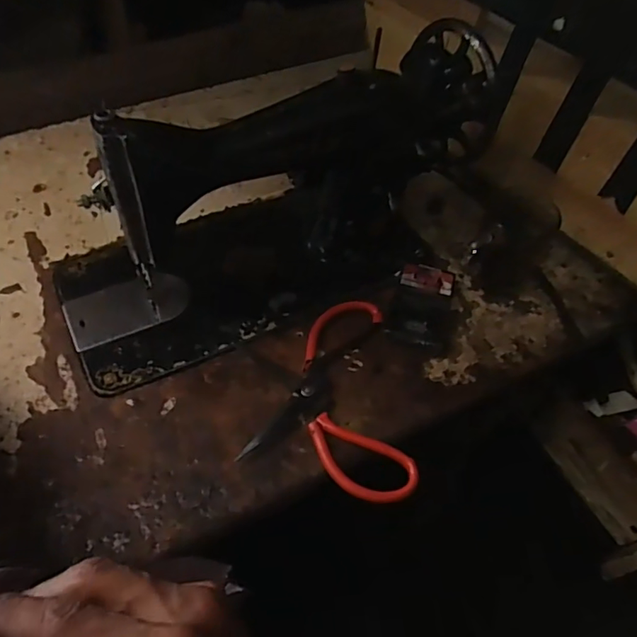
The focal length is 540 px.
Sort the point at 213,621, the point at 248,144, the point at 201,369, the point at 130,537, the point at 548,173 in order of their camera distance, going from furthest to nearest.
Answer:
the point at 548,173
the point at 201,369
the point at 248,144
the point at 130,537
the point at 213,621

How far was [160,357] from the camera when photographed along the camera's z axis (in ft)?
1.626

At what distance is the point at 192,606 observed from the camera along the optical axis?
22.5 cm

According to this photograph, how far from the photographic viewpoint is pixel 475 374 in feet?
1.639

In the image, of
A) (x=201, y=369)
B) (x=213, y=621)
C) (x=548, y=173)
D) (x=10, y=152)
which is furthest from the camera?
(x=10, y=152)

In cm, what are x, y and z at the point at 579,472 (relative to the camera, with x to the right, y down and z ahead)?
(28.0, 16.5, 57.4)

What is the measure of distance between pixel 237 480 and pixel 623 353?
460 millimetres

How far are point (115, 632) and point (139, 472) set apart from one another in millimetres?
231

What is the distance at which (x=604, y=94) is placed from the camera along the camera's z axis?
0.496 meters

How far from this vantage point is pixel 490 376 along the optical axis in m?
0.501

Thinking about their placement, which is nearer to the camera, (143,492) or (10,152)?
(143,492)

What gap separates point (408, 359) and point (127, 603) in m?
0.335

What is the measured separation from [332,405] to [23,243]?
0.376 m

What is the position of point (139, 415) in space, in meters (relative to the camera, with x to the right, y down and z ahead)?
(-0.154, 0.083, 0.459)

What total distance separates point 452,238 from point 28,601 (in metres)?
0.511

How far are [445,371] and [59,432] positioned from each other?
34.2cm

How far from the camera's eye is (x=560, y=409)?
0.569 m

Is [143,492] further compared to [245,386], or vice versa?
[245,386]

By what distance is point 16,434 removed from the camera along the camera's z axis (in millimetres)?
442

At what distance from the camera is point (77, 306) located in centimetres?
52.1

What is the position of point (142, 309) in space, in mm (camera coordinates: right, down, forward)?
(-172, -9, 523)

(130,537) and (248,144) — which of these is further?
(248,144)

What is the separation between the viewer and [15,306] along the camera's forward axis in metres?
0.522
